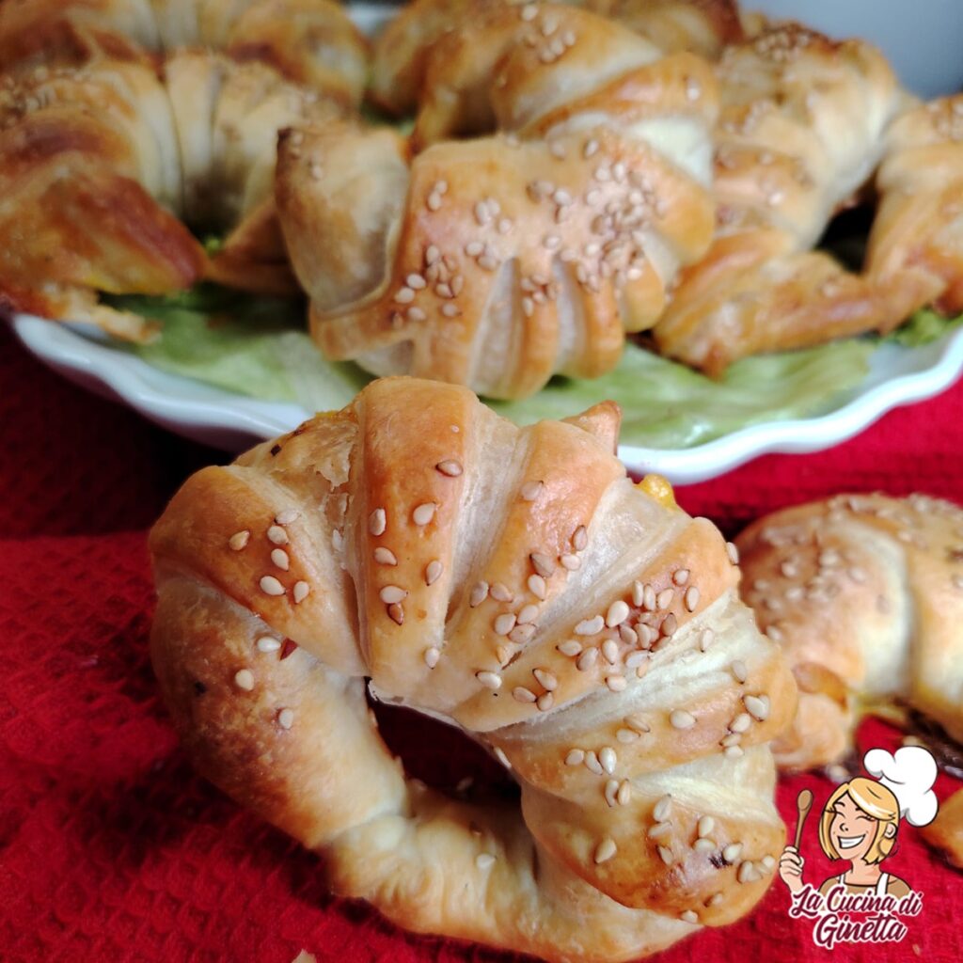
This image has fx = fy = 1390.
For a two-finger grasp, how wide is the baked pastry at (511,218)?
I'd estimate 8.5 cm.

Compute the depth of the baked pastry at (511,218) in camera coordinates.
About 26.3 cm.

